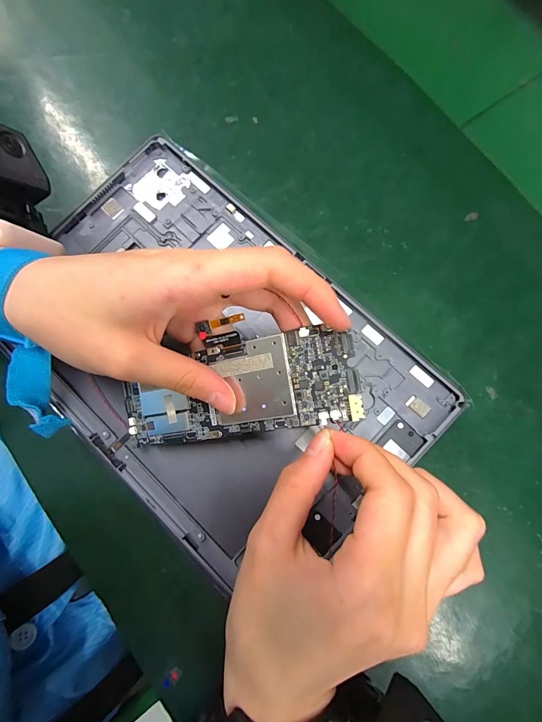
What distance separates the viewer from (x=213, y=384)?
5.74 inches

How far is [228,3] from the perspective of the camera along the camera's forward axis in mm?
282

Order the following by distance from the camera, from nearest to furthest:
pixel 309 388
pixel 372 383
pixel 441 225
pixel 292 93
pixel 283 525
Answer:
1. pixel 283 525
2. pixel 309 388
3. pixel 372 383
4. pixel 441 225
5. pixel 292 93

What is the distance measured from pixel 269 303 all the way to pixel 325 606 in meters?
0.118

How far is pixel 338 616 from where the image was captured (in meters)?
0.095

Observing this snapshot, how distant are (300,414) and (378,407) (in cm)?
6.1

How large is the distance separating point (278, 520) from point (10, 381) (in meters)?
0.148

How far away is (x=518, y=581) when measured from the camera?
19.0cm

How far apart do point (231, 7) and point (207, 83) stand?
0.241 ft

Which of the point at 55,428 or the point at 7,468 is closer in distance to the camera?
the point at 55,428

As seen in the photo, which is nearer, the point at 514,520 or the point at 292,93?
the point at 514,520

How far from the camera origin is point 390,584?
0.099 m

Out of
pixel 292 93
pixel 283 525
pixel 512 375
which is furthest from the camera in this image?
pixel 292 93

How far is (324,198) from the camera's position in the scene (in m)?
0.246

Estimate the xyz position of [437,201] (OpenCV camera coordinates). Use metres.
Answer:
(0.118, -0.112, 0.243)

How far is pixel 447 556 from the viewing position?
4.70 inches

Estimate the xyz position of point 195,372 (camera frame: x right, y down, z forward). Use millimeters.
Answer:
(-34, 6, 143)

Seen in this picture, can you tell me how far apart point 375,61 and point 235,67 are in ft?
0.357

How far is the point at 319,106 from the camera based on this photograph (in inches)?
10.28

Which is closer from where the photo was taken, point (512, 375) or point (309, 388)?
point (309, 388)

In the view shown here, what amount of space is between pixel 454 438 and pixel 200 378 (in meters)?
0.170

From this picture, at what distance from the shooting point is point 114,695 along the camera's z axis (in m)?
0.274

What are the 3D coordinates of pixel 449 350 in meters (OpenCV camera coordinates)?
(0.121, -0.006, 0.224)
